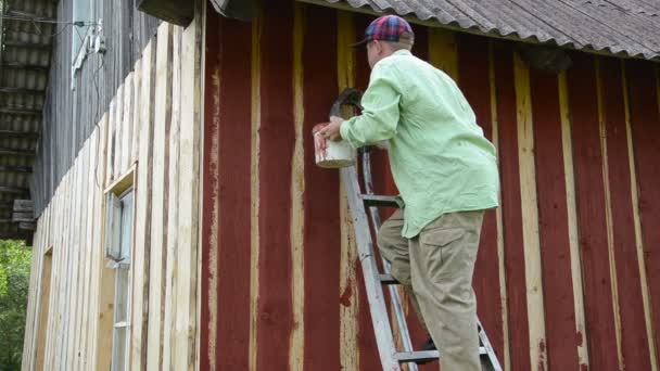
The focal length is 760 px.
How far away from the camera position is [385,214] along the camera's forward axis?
4570mm

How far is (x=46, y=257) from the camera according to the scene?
11320mm

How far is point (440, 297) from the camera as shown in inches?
127

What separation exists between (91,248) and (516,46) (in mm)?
4176

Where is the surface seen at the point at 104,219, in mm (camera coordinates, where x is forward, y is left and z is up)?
(6586, 1943, -295)

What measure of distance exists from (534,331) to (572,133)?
1429 millimetres

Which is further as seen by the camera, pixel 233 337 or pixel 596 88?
pixel 596 88

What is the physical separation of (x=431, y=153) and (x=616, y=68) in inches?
113

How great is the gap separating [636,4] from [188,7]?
3.75 meters

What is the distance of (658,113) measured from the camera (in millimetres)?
5730

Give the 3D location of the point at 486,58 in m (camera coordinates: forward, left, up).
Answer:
(5.16, -1.06, 0.86)

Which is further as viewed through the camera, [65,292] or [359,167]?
[65,292]

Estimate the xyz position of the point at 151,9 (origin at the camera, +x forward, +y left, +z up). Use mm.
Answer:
(4480, 1048, 1035)

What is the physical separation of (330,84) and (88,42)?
15.8 feet

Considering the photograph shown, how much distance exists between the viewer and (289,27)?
458cm

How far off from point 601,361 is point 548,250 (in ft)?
2.69

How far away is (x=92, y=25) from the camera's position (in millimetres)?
8266

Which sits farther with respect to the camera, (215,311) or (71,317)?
(71,317)

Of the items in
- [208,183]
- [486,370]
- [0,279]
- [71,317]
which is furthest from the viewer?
[0,279]

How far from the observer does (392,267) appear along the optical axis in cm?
370

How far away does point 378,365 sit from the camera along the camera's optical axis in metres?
4.38

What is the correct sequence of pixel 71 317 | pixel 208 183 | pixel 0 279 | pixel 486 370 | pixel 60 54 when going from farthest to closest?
1. pixel 0 279
2. pixel 60 54
3. pixel 71 317
4. pixel 208 183
5. pixel 486 370

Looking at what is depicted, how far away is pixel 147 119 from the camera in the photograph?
5391 mm
